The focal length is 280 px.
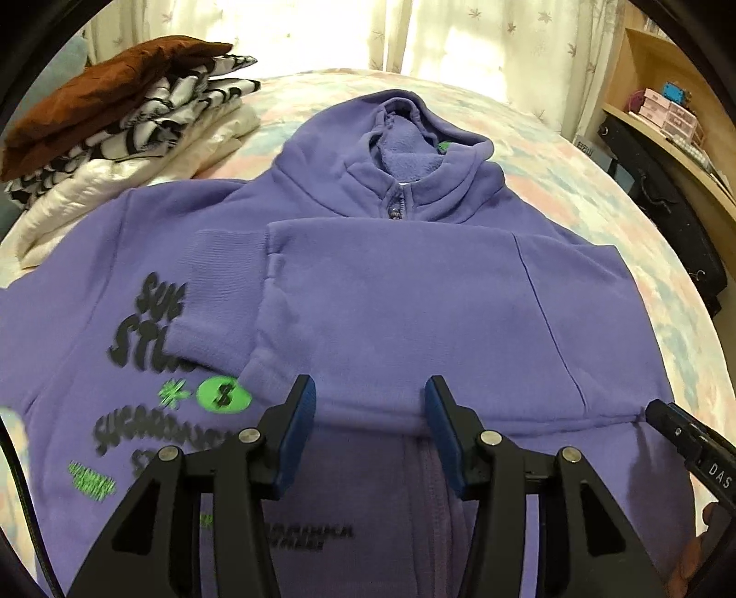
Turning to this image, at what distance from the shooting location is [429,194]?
22.0cm

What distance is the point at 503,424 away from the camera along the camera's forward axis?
122mm

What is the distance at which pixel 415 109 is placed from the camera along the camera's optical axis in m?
0.318

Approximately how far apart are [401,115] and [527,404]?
1.264ft

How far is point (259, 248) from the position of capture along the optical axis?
164 millimetres

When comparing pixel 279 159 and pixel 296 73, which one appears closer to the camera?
pixel 279 159

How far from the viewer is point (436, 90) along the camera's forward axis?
0.635 meters

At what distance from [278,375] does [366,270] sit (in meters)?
0.084

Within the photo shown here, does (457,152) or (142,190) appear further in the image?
(457,152)

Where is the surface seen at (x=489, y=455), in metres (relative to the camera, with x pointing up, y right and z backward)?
(-0.041, 0.035, -0.067)

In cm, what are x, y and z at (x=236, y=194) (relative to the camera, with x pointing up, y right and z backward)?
(9.7, -10.8, -20.3)

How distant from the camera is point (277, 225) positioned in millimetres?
177

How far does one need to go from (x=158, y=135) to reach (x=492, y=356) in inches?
11.91

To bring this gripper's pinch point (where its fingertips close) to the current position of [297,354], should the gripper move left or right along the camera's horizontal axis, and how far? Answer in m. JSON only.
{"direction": "left", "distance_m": 0.034}

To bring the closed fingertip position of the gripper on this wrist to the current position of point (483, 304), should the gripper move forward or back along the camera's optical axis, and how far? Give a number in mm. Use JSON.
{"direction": "forward", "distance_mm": 37}

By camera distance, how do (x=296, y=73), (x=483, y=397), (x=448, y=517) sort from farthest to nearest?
(x=296, y=73)
(x=483, y=397)
(x=448, y=517)

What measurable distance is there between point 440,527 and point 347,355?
94 millimetres

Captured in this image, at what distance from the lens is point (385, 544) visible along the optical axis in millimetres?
85

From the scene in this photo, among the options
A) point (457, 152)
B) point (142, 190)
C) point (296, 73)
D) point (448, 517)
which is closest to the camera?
point (448, 517)

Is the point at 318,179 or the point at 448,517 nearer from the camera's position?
the point at 448,517

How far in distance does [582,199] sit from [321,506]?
1.689 feet

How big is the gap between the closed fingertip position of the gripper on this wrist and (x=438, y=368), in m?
0.038

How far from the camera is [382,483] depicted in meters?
0.103

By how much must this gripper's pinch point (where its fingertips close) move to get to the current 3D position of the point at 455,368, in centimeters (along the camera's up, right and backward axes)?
(0.5, 4.6, -0.9)

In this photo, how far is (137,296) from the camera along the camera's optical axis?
5.62 inches

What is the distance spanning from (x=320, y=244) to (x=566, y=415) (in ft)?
0.614

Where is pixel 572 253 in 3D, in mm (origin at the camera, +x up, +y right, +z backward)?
(55, 191, -208)
